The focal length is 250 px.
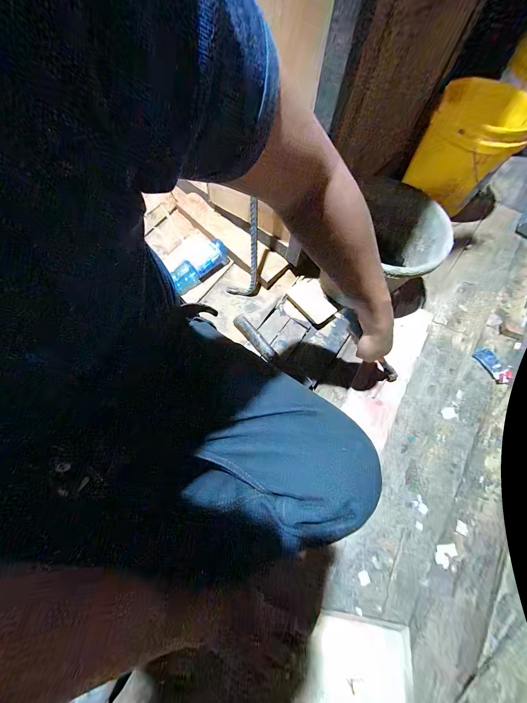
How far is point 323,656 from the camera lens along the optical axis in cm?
39.7

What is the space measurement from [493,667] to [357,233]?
750 millimetres

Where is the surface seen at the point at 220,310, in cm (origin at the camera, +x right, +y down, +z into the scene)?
(-11.3, -11.2, 67.5)

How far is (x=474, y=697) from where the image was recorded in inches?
16.17

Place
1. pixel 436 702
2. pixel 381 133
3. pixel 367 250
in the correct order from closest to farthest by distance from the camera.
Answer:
pixel 367 250 → pixel 436 702 → pixel 381 133

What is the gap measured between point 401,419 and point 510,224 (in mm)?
801

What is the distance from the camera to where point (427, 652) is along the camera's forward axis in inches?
16.68

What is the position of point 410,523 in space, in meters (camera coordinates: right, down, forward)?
(0.300, 0.348, 0.504)

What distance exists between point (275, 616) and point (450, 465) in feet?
1.51

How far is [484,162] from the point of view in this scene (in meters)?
0.68

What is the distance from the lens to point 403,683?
0.40 metres

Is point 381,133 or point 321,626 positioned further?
point 381,133

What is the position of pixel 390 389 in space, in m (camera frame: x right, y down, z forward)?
(0.282, 0.084, 0.550)

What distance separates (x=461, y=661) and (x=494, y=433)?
0.42 m

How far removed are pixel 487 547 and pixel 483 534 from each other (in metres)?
0.02

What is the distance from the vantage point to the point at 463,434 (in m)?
0.57

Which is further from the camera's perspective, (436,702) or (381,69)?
(381,69)

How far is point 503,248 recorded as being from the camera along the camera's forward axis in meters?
0.80

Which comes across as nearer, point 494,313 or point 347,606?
point 347,606

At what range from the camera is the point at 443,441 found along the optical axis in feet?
1.85

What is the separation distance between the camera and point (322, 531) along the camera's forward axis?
0.26 metres

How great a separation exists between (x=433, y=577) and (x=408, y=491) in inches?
5.82

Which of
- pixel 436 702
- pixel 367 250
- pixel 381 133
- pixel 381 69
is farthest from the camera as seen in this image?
pixel 381 133
